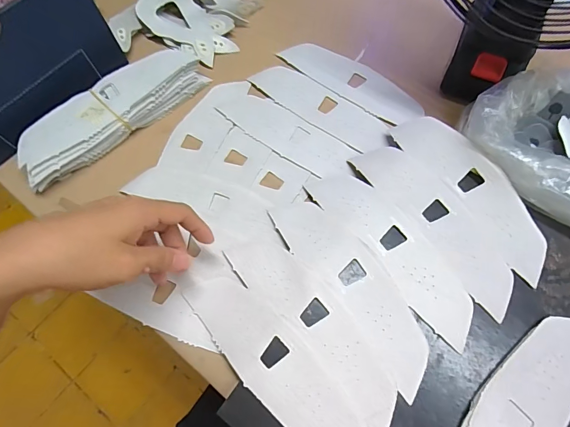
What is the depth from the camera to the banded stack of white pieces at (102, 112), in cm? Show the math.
Opposite edges: (21, 168), (195, 56)
Physical span parallel to the image plane ~ 22.8 cm
Span in pixels = sqrt((195 - 21)**2 + (168 - 56)**2) = 207 px
Focal length ~ 360 px
Depth = focal length * physical span / span in pixels = 360 * 22.8 / 207 = 39.7 cm
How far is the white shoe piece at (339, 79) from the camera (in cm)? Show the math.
Opposite edges: (291, 47), (416, 117)
Physical span parallel to the image plane ~ 17.1 cm
Span in pixels = sqrt((416 - 291)**2 + (117 - 47)**2) = 143 px
Depth = focal length * physical span / span in pixels = 360 * 17.1 / 143 = 43.0 cm
